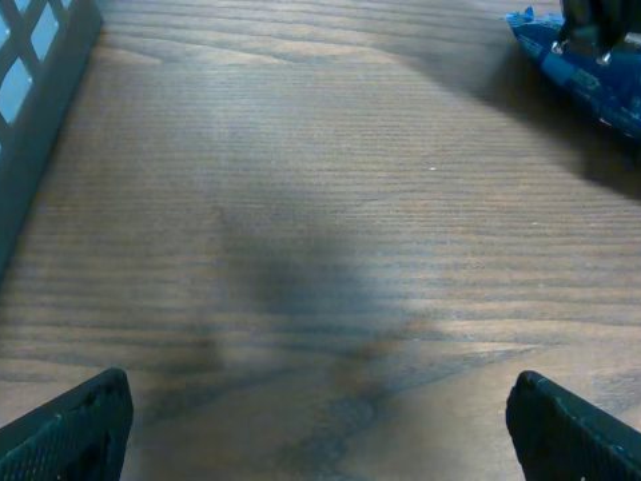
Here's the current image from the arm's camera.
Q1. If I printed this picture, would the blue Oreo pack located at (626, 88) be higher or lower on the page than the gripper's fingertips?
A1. Higher

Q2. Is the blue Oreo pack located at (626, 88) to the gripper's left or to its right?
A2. Right

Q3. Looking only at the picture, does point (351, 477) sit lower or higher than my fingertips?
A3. Lower

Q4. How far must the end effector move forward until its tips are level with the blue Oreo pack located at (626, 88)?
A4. About 18.0cm

